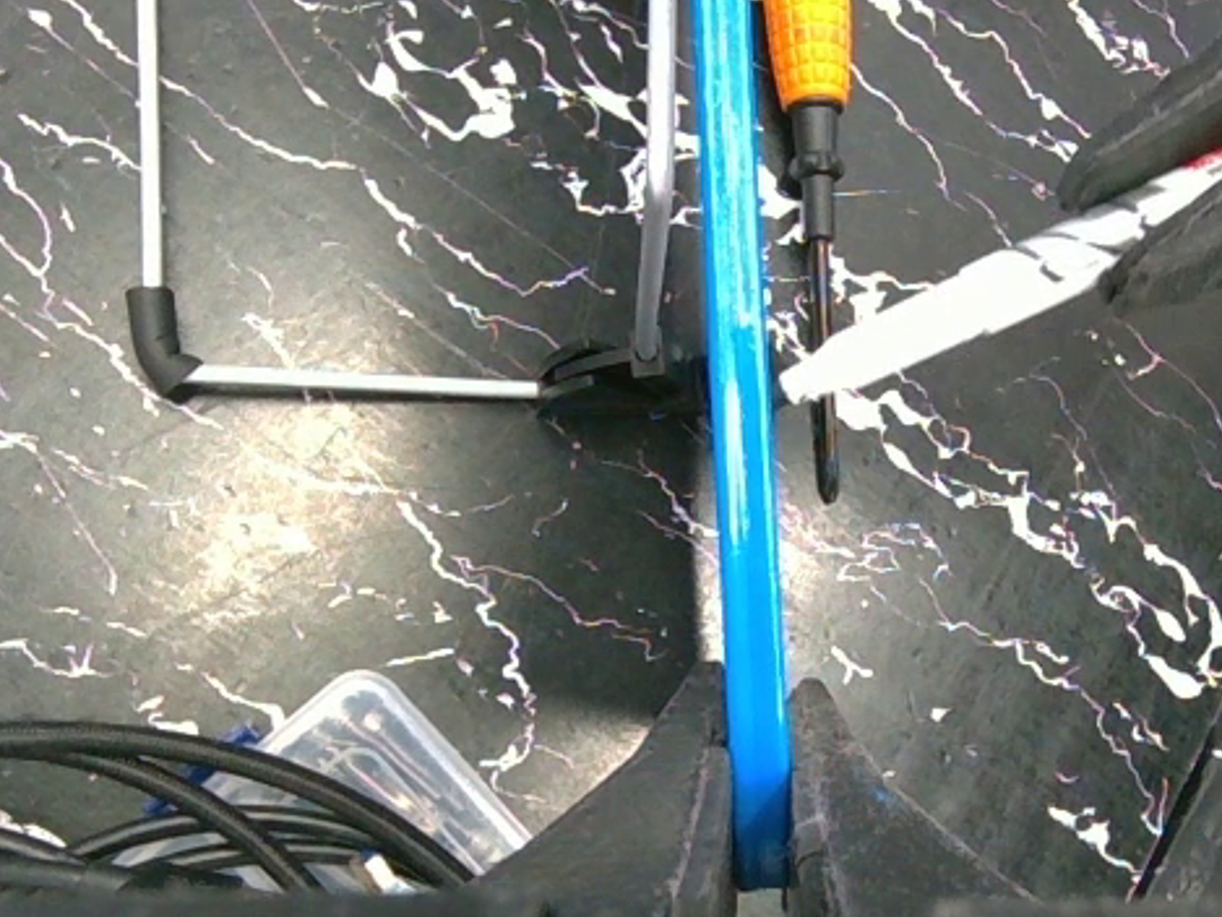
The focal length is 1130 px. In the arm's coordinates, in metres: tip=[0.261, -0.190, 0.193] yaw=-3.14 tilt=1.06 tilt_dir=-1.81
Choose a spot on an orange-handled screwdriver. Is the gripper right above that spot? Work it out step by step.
Orange-handled screwdriver: pixel (819, 11)
Spot straight below the gripper: (512, 694)
Error right in the picture ≈ 0.078 m
Error up in the picture ≈ 0.206 m
Picture right, in the arm's axes = (cos(yaw), sin(yaw)) = (cos(-3.14), sin(-3.14)) = (-1.000, -0.002)
Picture up, in the arm's axes = (-sin(yaw), cos(yaw)) = (0.002, -1.000)
Move = error right × picture right + error up × picture up = 0.078 × (-1.000, -0.002) + 0.206 × (0.002, -1.000) = (-0.078, -0.206) m
New position = tip + move = (0.261, -0.190) + (-0.078, -0.206) = (0.183, -0.396) m
Length of the move = √((-0.078)² + (-0.206)²) = 0.220 m
Lined up (within 0.02 m)? 0.220 ≥ 0.02, so no
